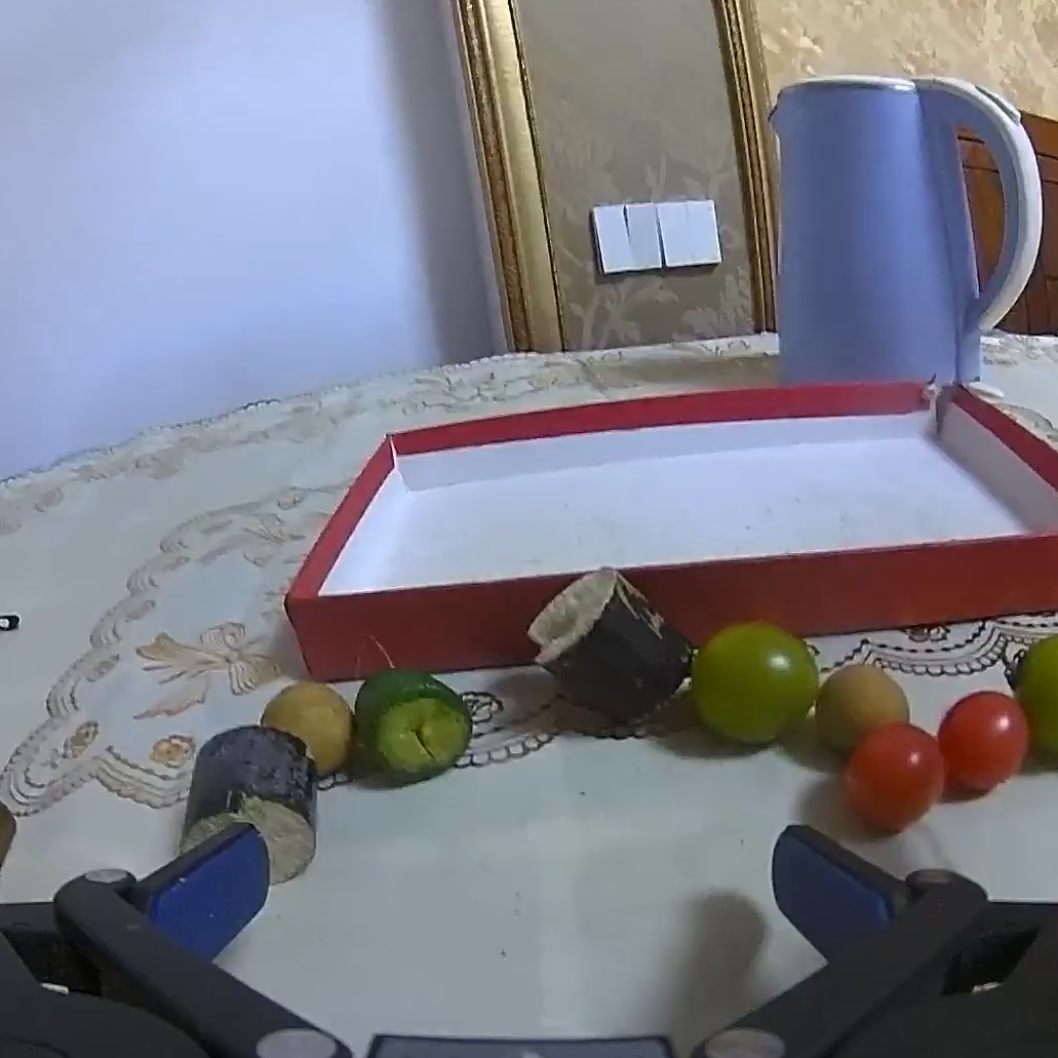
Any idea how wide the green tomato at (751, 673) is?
1.4 in
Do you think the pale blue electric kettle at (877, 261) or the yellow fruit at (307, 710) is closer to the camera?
The yellow fruit
